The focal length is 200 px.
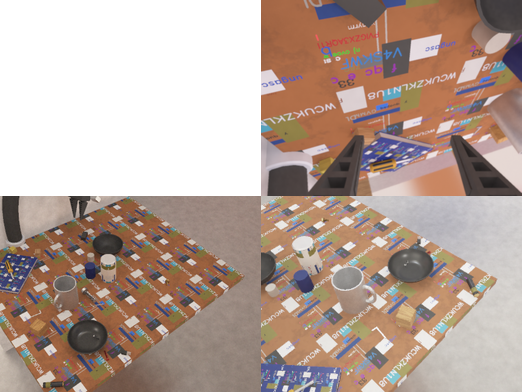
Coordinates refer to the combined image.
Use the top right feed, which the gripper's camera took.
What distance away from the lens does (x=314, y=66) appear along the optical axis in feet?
0.706

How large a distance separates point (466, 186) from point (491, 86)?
0.335m

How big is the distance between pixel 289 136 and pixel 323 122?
0.058 m

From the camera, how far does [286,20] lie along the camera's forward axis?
168 millimetres

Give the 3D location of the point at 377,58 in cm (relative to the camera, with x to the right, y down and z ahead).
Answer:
(-1.7, -4.7, 23.4)

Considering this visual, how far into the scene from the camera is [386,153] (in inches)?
17.83

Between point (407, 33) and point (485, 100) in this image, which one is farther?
point (485, 100)

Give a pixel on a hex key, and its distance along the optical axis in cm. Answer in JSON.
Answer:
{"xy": [478, 129], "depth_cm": 56.0}

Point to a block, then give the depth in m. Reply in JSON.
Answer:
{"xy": [366, 134], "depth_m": 0.348}

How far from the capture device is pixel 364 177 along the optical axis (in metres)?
0.596

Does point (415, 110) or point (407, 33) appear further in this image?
point (415, 110)

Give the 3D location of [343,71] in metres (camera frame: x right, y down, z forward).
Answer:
(-0.057, -0.032, 0.233)

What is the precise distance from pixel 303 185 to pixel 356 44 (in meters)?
0.267

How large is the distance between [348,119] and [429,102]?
0.147 m

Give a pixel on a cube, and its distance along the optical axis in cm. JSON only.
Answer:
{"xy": [325, 164], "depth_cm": 39.8}

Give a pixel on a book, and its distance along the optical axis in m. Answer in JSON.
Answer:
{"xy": [392, 150], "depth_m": 0.449}

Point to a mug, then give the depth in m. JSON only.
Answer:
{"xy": [509, 116], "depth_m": 0.405}

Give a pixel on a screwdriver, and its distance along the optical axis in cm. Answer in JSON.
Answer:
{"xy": [386, 164], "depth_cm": 46.9}

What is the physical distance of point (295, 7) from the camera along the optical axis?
0.162 metres

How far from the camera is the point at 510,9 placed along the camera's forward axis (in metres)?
0.202

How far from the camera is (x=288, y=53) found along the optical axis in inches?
7.62

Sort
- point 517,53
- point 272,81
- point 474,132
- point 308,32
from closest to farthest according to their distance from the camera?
point 308,32 → point 272,81 → point 517,53 → point 474,132

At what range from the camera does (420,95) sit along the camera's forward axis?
328 mm
